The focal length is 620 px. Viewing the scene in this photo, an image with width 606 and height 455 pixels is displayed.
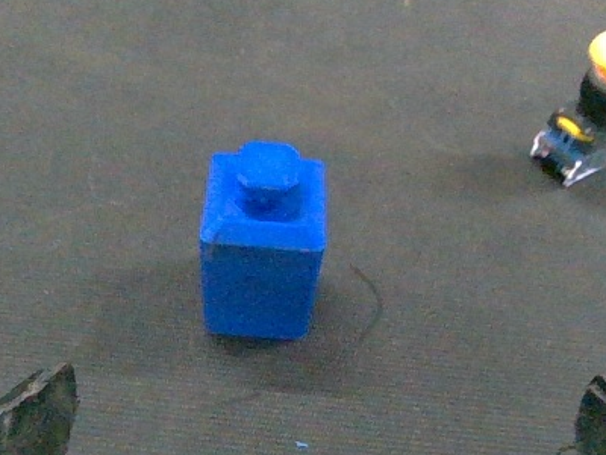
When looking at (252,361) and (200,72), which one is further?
(200,72)

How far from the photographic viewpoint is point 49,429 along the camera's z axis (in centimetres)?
9.1

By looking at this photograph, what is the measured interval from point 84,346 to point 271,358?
82 mm

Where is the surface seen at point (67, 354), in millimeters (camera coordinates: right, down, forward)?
(-101, 54, 254)

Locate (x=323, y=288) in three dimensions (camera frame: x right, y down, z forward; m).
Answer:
(0.009, 0.030, 0.291)

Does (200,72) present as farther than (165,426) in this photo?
Yes

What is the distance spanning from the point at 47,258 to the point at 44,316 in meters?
0.033

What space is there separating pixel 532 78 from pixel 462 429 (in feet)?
0.877

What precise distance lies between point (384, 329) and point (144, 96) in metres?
0.206

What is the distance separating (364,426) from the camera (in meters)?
0.249

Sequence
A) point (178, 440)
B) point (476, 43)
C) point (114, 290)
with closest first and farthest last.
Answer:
point (178, 440), point (114, 290), point (476, 43)

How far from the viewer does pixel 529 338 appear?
286 mm

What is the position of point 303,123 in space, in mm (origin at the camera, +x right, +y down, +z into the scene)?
(0, -62, 370)

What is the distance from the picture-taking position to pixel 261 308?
25.1 centimetres

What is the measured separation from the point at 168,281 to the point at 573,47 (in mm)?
347

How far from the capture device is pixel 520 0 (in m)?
0.497

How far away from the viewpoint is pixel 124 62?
1.292ft

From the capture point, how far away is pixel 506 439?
0.829 feet

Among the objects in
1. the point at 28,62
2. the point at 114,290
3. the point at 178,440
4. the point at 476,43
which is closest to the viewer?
the point at 178,440

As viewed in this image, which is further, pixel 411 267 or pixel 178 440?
pixel 411 267

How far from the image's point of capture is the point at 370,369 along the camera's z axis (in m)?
0.267

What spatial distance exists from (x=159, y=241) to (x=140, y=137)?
0.080 meters

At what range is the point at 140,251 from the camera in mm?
295
